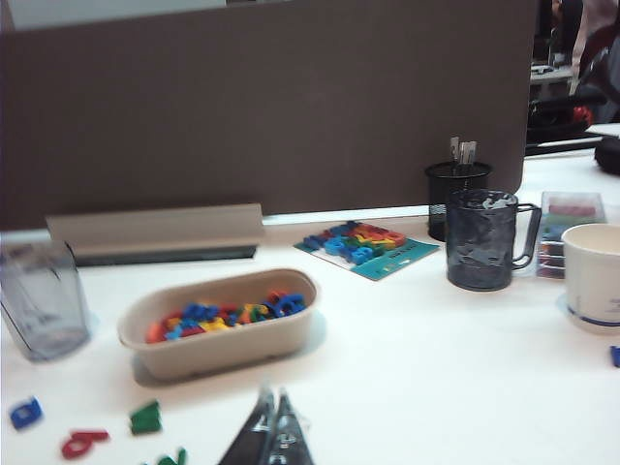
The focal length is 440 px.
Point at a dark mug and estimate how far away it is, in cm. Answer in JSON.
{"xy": [481, 239], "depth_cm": 47.7}
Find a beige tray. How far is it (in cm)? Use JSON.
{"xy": [218, 341], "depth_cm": 38.5}
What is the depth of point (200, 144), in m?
0.713
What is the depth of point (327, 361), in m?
0.407
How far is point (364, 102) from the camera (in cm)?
67.1
